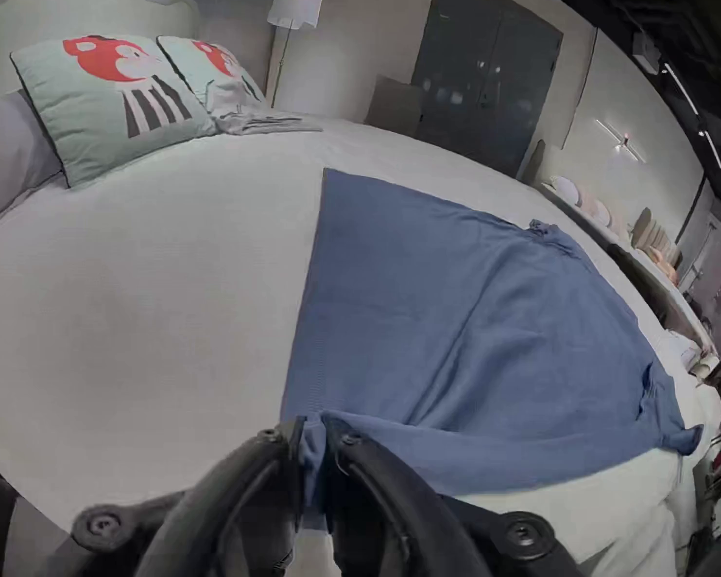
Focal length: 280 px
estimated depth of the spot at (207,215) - 0.263 metres
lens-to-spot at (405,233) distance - 0.320 metres
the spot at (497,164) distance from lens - 2.700 metres
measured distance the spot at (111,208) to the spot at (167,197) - 0.077 metres
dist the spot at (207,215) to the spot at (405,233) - 0.225 metres
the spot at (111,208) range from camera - 0.233 metres
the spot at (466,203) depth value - 0.528 metres
